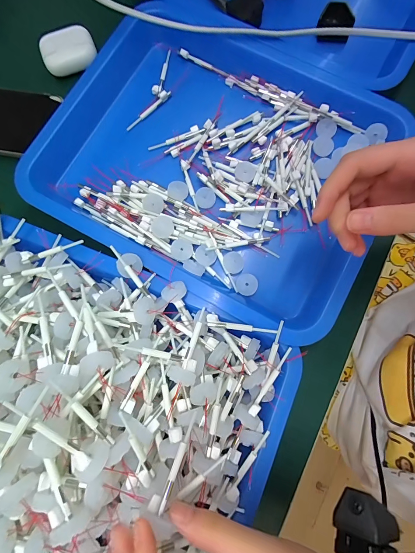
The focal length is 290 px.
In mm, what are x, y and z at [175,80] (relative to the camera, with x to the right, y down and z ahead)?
(-36, -220, 316)

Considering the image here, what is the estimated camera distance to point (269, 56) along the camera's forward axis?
11.23 inches

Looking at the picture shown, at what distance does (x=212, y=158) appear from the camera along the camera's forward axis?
297 mm

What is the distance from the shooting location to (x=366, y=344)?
40.9 cm

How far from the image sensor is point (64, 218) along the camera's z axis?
26.9 centimetres

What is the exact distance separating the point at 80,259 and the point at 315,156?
0.845ft

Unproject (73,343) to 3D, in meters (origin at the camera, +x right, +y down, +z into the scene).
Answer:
(-0.093, 0.046, 0.206)

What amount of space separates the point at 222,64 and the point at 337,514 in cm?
43.8

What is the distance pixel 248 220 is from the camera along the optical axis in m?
0.282

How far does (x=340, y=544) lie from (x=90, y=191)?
0.381 m

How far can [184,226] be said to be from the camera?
28.2 cm

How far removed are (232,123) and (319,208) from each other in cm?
18.2

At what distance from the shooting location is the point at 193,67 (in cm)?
31.9

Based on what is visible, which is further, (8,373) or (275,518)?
(275,518)

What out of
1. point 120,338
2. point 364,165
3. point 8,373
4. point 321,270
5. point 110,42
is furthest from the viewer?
point 110,42

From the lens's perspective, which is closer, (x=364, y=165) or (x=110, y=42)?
(x=364, y=165)

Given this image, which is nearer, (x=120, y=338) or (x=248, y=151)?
(x=120, y=338)

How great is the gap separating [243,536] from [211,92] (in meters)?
0.384

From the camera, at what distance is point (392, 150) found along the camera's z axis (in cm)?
16.8

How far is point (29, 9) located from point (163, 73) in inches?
7.76

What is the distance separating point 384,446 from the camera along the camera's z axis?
0.368 m

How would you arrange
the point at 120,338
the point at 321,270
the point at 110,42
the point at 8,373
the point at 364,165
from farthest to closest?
1. the point at 110,42
2. the point at 321,270
3. the point at 120,338
4. the point at 8,373
5. the point at 364,165

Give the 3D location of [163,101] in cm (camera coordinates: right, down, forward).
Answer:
(-4.8, -19.3, 31.2)
